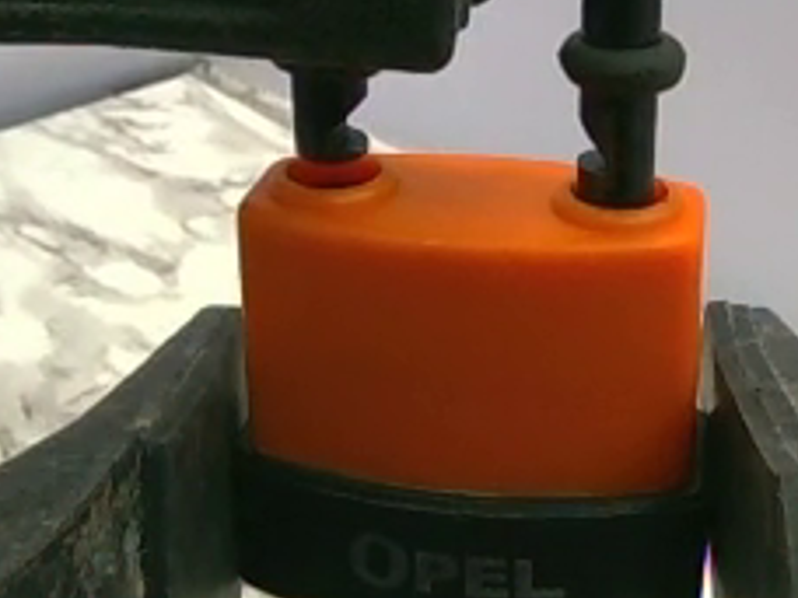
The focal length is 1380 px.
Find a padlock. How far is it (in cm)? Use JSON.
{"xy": [467, 459], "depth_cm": 12.1}
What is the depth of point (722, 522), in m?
0.12
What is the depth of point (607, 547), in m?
0.12
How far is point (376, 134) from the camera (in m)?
0.89
